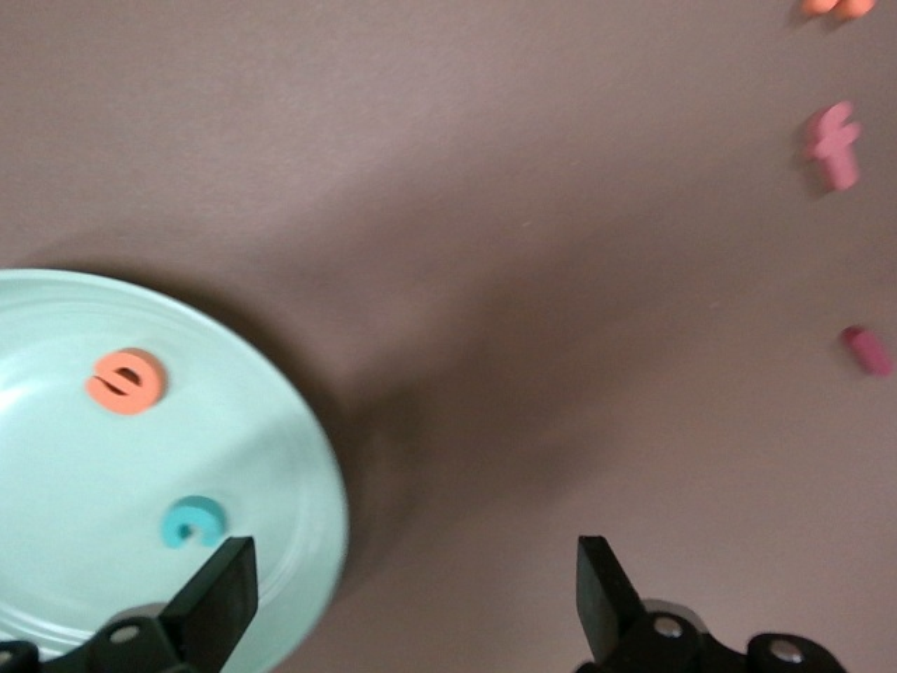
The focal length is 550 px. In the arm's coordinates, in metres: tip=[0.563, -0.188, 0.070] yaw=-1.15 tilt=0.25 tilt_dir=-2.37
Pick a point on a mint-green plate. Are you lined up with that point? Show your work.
Mint-green plate: pixel (302, 463)
Spot straight below the gripper: (413, 431)
Gap right in the image ~ -0.046 m
Gap up in the image ~ -0.002 m
Image right, in the arm's axes = (cos(yaw), sin(yaw)) = (cos(-1.15), sin(-1.15)) = (0.408, -0.913)
Image up, in the arm's axes = (-sin(yaw), cos(yaw)) = (0.913, 0.408)
Move = gap right * image right + gap up * image up = -0.046 * (0.408, -0.913) + (-0.002) * (0.913, 0.408) = (-0.021, 0.041) m
Goal = tip + move = (0.563, -0.188) + (-0.021, 0.041) = (0.542, -0.147) m
Length of the move = sqrt((-0.021)**2 + 0.041**2) = 0.046 m
Lined up (within 0.02 m)? 0.046 >= 0.02, so no
